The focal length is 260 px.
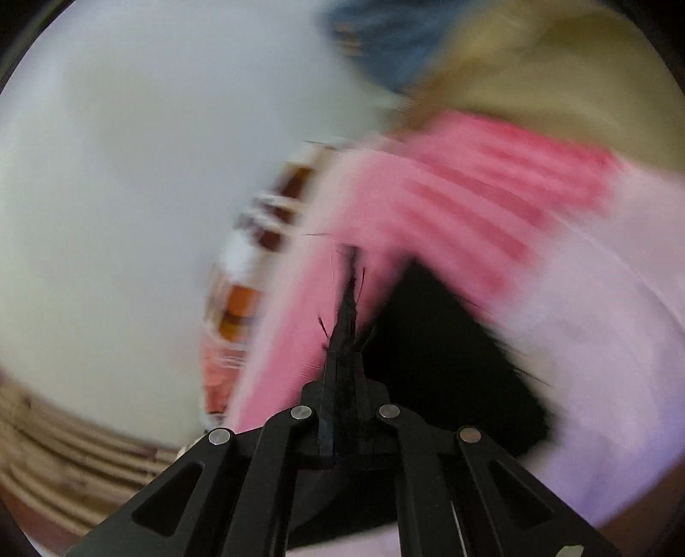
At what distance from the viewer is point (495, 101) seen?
8.05 inches

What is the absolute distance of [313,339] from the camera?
366mm

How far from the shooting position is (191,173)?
55.9 centimetres

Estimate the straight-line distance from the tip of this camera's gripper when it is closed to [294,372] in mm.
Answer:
291

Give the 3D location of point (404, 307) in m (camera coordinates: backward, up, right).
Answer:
(-0.219, -0.014, 0.053)

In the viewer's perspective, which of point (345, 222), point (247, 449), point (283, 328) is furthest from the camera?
point (283, 328)

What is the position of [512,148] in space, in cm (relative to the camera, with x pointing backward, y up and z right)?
(-20.7, 15.2, 18.2)

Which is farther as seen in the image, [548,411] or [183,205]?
[183,205]

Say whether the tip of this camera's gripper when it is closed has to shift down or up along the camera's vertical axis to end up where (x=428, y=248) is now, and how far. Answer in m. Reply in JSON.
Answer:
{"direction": "up", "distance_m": 0.073}

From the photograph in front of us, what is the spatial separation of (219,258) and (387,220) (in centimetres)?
59.0

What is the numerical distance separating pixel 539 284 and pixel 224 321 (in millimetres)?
701

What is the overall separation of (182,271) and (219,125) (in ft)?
1.416

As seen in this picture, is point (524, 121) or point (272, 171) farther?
point (272, 171)

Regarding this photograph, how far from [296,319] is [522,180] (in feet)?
1.271

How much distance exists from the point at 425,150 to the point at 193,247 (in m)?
0.647

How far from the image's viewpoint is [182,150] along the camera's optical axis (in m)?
0.515

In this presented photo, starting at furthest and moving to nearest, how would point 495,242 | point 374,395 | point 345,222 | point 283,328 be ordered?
1. point 283,328
2. point 345,222
3. point 495,242
4. point 374,395

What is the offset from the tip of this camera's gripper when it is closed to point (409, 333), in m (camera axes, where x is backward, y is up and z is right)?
(-0.078, 0.003, 0.053)

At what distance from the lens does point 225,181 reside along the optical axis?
60.4 cm

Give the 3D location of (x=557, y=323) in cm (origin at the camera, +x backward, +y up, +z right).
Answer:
(-10.6, -1.7, 11.6)

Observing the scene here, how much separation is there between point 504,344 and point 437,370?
0.054m

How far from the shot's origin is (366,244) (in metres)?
0.306

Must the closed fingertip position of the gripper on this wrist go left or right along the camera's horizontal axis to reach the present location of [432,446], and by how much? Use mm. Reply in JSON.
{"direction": "right", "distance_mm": 25}

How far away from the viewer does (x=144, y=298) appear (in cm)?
67.8

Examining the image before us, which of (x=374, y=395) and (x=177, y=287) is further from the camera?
(x=177, y=287)

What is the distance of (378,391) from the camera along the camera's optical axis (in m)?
0.095

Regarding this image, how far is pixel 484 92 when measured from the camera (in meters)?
0.212
